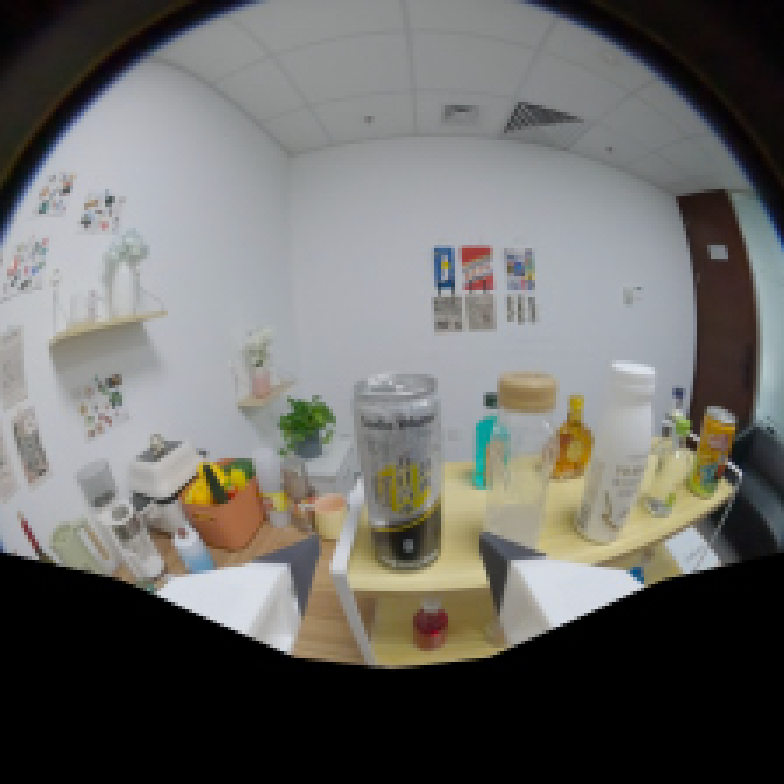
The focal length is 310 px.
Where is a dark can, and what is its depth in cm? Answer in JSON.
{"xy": [397, 418], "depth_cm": 16.7}
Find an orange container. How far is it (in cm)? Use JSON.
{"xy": [232, 526], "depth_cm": 59.3}
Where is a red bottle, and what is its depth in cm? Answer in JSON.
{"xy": [432, 621], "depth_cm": 24.6}
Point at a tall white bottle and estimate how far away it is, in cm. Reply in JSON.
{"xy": [617, 460], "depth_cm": 17.4}
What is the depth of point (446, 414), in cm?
207.7
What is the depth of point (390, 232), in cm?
177.3
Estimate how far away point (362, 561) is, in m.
0.221
